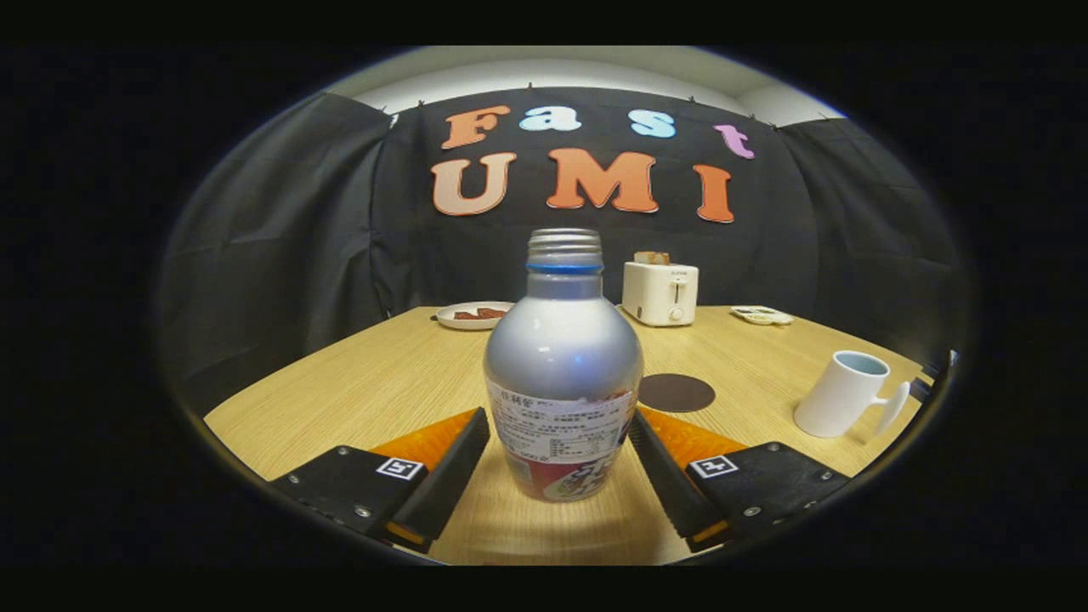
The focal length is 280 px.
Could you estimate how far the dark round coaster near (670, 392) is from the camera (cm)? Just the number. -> 26.6
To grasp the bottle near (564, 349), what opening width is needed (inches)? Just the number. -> 2.6
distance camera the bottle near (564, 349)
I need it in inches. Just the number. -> 3.9
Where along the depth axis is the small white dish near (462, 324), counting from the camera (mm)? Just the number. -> 512
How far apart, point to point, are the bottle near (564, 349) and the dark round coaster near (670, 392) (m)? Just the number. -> 0.222
